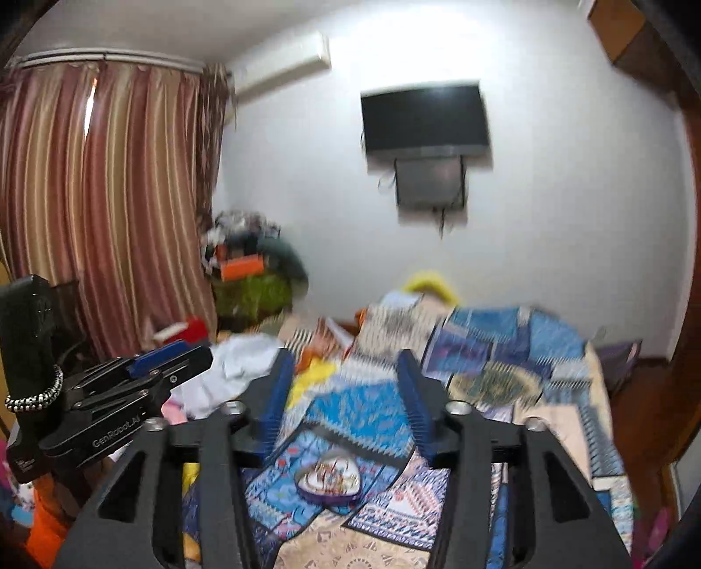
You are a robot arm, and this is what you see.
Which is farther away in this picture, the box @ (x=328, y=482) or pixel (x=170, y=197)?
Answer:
pixel (x=170, y=197)
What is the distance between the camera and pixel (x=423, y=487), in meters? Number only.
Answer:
0.281
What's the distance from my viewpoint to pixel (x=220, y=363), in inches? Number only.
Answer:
34.8
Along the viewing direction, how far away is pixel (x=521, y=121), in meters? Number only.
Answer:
1.117
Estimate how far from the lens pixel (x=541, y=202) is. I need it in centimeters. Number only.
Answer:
120.8
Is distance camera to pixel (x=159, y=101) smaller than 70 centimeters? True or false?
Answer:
False.
